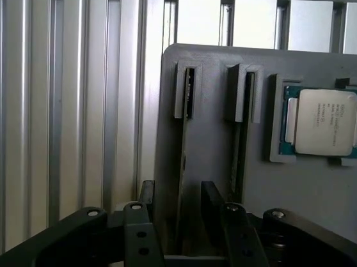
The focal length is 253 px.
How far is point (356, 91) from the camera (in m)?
0.16
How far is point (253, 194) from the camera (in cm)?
17.5
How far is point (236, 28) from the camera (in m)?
0.18
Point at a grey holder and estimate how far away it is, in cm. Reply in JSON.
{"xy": [210, 133], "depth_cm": 17.4}
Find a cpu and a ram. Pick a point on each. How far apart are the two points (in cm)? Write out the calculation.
Cpu: pixel (324, 121), depth ≈ 15.9 cm
Ram: pixel (187, 94), depth ≈ 15.0 cm
Gap across the image ≈ 9.0 cm
Depth gap = 15.9 - 15.0 = 0.9 cm
Total distance = sqrt(gap across the image^2 + depth gap^2) = sqrt(9.0^2 + 0.9^2) = 9.0 cm
